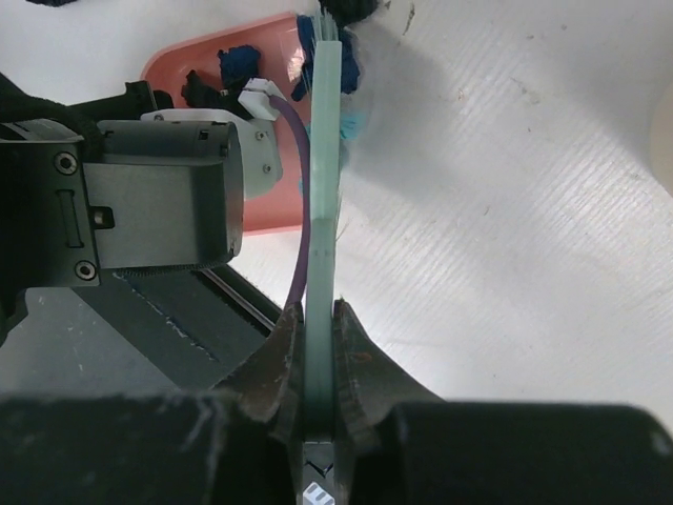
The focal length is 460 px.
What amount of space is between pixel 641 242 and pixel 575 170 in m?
0.057

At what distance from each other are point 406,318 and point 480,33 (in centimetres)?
19.5

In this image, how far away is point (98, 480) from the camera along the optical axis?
30 millimetres

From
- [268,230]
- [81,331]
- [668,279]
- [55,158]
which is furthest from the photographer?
[81,331]

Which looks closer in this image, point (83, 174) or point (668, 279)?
point (83, 174)

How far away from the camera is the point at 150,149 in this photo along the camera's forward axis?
6.70 inches

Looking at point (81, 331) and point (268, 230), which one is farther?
point (81, 331)

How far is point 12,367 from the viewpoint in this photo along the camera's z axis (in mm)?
584

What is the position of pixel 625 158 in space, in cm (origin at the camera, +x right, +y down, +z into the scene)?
(16.3, -5.3, 25.9)

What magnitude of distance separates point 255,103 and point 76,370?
1.438 feet

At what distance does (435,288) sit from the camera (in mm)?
326

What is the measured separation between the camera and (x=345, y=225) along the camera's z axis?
0.337 m

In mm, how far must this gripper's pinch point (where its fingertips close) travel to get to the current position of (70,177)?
95

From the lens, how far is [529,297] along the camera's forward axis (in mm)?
303

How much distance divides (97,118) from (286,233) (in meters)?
0.154

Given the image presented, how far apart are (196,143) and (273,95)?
10.7cm

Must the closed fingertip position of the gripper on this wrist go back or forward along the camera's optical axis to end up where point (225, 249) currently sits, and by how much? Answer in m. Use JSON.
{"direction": "forward", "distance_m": 0.019}

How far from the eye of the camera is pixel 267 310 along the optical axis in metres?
0.396

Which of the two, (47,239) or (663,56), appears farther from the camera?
(663,56)

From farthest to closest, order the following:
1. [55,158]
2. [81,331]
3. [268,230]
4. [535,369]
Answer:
[81,331], [268,230], [535,369], [55,158]

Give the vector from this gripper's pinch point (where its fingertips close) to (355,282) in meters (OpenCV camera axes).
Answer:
(0.020, 0.004, 0.200)

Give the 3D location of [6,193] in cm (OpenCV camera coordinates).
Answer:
(-11.1, -2.0, 14.8)

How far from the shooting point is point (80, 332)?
502 millimetres

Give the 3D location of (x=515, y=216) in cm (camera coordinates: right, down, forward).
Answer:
(11.3, -2.3, 29.1)

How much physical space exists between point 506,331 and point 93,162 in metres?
0.274

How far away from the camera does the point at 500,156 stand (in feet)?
0.929

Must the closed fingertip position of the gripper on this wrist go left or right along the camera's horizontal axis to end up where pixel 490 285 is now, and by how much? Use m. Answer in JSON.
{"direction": "right", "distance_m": 0.110}
